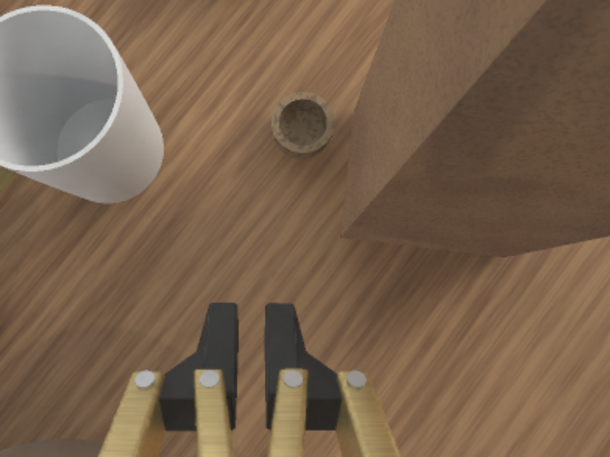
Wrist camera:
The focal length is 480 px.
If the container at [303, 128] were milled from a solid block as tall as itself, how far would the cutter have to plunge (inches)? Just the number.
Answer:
0.5
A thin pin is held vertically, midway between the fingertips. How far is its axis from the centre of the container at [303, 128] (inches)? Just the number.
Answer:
4.0
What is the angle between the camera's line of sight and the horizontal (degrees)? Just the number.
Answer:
81
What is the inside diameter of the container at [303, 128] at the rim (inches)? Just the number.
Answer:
1.0
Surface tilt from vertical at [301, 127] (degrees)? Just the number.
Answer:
90
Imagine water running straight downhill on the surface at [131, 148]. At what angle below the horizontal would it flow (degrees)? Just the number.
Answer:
87
